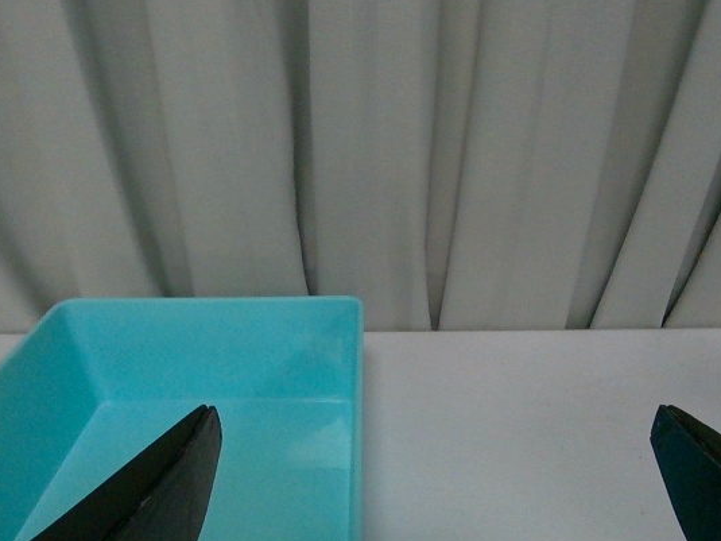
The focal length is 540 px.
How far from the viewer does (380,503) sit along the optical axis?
1.245ft

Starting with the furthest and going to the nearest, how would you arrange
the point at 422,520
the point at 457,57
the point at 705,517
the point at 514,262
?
the point at 514,262, the point at 457,57, the point at 422,520, the point at 705,517

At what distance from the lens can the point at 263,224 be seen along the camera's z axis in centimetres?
48.9

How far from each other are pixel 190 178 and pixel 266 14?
0.15m

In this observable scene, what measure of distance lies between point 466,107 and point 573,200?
0.13 metres

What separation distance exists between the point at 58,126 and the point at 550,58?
394 mm

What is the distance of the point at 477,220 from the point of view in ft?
1.61

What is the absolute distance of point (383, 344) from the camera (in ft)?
1.79

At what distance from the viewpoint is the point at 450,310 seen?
1.810 ft

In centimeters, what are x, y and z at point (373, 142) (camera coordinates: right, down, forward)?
(1.2, -10.6, 45.3)

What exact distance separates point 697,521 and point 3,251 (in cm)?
60.3

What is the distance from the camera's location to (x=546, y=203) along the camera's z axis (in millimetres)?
481

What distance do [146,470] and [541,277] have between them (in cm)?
49.6

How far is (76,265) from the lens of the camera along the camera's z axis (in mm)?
521

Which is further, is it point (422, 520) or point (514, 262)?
point (514, 262)

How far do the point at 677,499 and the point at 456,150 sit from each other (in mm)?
414

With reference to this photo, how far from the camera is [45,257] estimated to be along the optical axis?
54.9 centimetres

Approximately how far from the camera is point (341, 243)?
19.85 inches

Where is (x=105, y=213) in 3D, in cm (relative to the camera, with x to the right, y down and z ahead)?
(-22.7, -5.0, 48.9)

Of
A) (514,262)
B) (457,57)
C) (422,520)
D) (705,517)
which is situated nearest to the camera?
(705,517)

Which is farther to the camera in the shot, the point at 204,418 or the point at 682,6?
the point at 682,6

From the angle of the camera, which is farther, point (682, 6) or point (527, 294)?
point (527, 294)

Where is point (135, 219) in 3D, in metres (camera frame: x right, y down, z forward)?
(-0.207, -0.047, 0.505)
